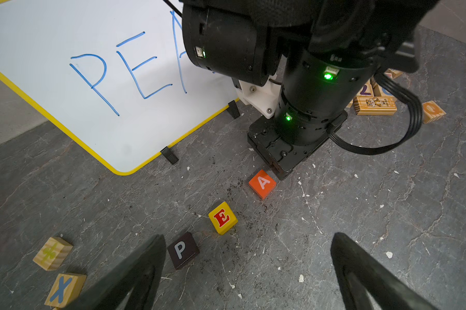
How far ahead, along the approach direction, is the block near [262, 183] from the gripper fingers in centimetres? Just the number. 14.4
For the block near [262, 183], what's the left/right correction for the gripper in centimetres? right by 2.1
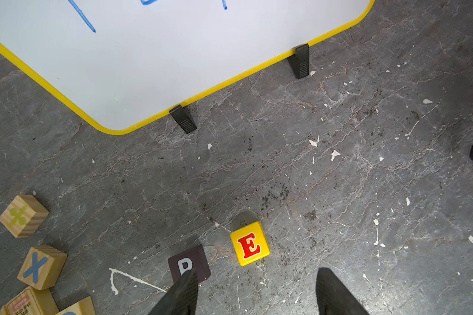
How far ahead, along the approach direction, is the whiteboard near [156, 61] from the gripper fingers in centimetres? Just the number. 12.8
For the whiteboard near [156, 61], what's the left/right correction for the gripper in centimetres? left by 8.5
